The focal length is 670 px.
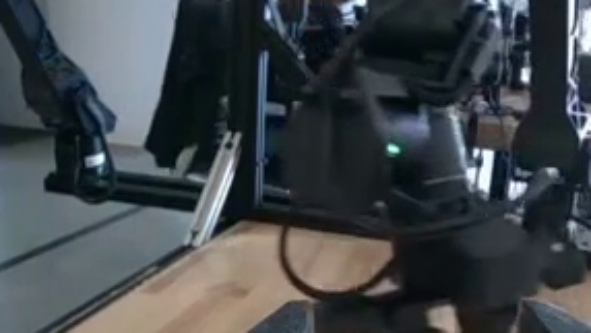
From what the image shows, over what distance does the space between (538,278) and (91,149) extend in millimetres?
661

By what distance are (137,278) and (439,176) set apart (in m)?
0.347

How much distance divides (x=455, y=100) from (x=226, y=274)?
0.355 meters

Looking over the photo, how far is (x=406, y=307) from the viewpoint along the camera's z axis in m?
0.385

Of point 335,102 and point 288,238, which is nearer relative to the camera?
point 335,102

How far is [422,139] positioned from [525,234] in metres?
0.079

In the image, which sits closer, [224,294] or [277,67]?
[224,294]

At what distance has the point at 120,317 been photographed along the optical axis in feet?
1.824

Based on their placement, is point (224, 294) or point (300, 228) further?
point (300, 228)

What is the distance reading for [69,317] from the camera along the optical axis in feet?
1.790

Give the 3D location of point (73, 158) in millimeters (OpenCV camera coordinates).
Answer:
(-278, -8, 892)

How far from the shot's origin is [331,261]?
2.302 feet

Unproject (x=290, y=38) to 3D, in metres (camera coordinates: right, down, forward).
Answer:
(-0.003, -0.142, 0.778)

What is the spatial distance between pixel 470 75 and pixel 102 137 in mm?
636

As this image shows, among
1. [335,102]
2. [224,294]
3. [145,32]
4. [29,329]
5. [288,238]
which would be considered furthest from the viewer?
[145,32]

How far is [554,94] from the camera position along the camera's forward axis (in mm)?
614

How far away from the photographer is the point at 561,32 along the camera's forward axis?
1.913 feet

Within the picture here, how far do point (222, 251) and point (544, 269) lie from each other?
0.413m

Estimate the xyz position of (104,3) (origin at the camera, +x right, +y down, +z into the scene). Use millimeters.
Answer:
(-1092, -935, 4150)

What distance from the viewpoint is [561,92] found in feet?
2.006

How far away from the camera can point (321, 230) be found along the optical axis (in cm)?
80.6

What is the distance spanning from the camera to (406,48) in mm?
387

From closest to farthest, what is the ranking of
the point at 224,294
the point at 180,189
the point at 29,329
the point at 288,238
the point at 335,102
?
1. the point at 335,102
2. the point at 29,329
3. the point at 224,294
4. the point at 288,238
5. the point at 180,189
